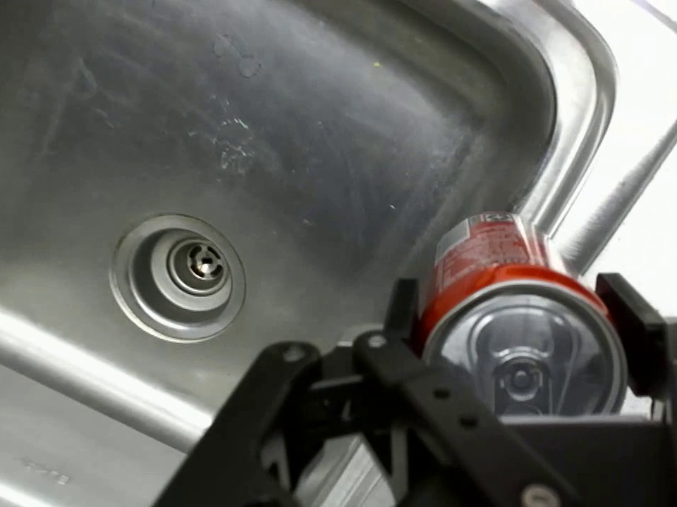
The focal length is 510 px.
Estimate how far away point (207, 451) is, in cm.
8.7
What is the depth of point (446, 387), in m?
0.096
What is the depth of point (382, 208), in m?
0.406
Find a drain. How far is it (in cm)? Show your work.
Position in the image: (177, 273)
Edge pixels: (130, 231), (225, 326)
Span in the image = √((225 − 130)² + (326 − 231)²) = 134 px
True span ≈ 11.2 cm
Distance from the camera = focal length × true span ÷ span in the image = 510 × 11.2 ÷ 134 = 42.6 cm
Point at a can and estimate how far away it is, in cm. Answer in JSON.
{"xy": [515, 329], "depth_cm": 14.1}
